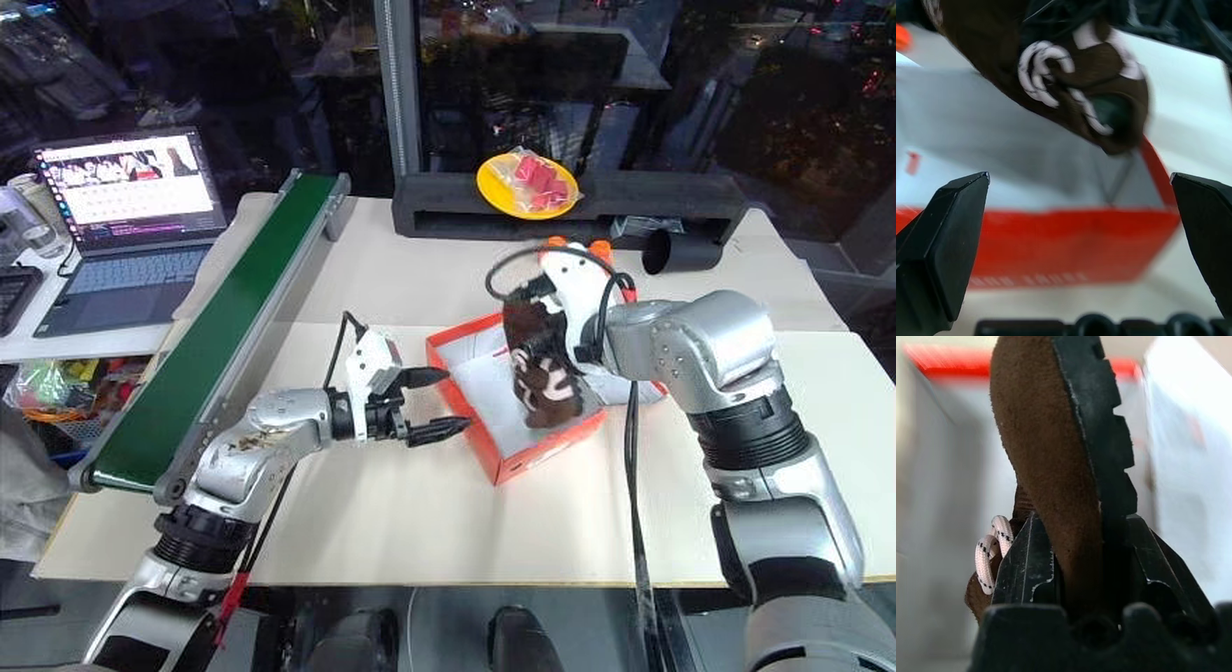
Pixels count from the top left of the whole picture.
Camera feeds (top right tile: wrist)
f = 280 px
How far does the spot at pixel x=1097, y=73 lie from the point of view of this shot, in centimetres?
Approx. 15.1 cm.
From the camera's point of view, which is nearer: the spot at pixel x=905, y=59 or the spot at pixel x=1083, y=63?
The spot at pixel x=1083, y=63.
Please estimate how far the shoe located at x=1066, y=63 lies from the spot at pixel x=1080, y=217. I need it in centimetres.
Approx. 8.4 cm.
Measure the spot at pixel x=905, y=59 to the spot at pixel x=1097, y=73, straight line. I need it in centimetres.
Approx. 15.6 cm.
